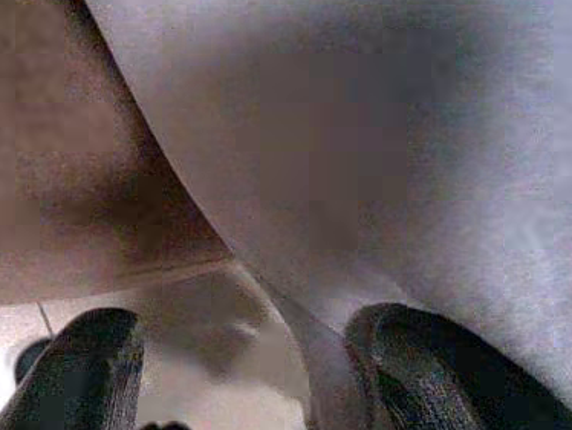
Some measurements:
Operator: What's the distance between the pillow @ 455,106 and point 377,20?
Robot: about 1.5 centimeters
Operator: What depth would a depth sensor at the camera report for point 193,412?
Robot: about 57.4 centimeters
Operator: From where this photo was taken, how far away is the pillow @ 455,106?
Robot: about 8.0 centimeters
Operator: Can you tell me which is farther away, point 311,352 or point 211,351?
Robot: point 211,351
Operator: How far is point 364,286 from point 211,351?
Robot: about 50.7 centimeters
